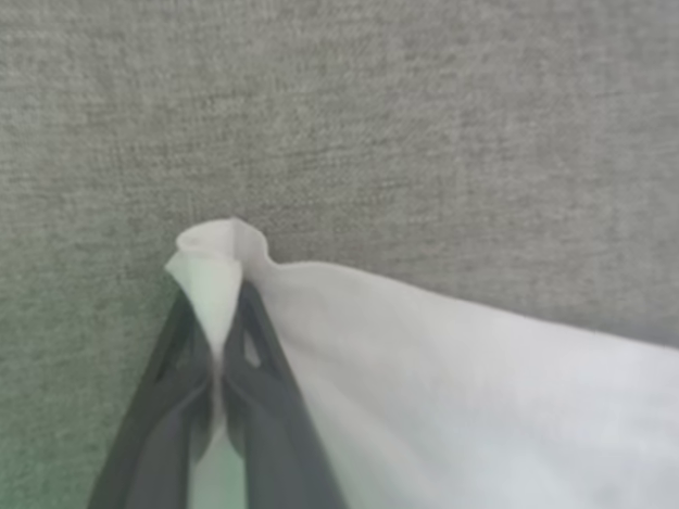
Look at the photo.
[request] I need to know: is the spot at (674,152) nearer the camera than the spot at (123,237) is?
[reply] No.
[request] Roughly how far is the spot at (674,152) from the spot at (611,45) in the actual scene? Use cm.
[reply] 2.1 cm.
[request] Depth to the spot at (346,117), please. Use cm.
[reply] 8.4 cm.
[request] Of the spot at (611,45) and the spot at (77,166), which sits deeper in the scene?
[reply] The spot at (611,45).
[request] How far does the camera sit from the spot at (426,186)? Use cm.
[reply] 8.9 cm.
